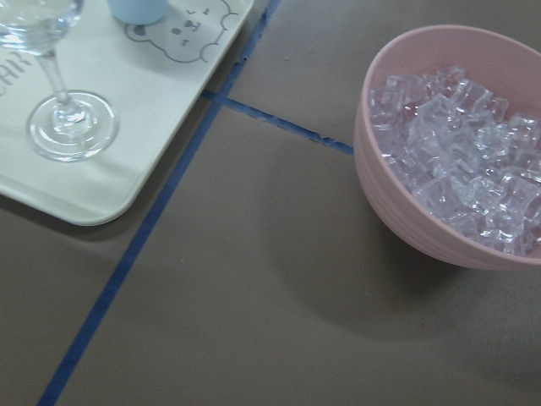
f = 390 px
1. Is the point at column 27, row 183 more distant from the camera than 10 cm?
yep
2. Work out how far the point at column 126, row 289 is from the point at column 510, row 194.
28.7 cm
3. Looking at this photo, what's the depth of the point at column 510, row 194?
28.9 cm
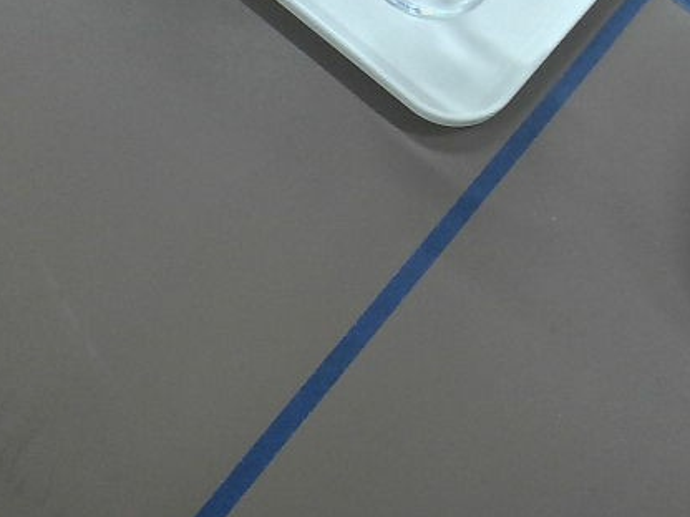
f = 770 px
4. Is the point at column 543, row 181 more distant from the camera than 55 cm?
nope
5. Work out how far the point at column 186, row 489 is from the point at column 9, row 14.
23.1 cm
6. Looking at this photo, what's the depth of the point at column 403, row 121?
37.3 cm
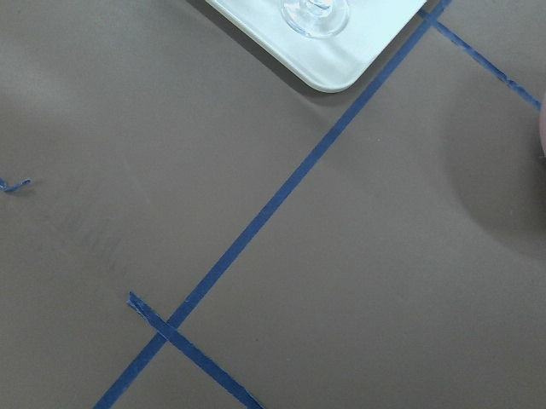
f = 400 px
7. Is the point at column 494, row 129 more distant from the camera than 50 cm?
nope
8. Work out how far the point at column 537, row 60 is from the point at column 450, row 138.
15.0 cm
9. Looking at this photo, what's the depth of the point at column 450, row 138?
38.5 cm
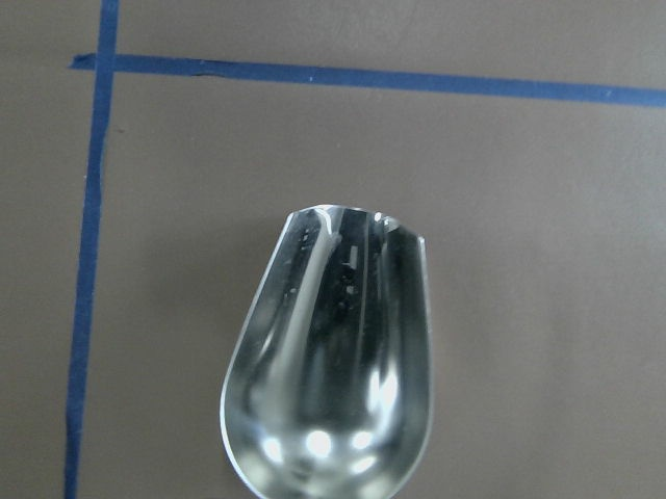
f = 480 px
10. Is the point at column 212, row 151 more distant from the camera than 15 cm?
yep
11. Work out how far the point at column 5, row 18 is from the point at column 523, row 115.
29.4 cm
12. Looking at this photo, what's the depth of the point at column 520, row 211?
27.2 cm
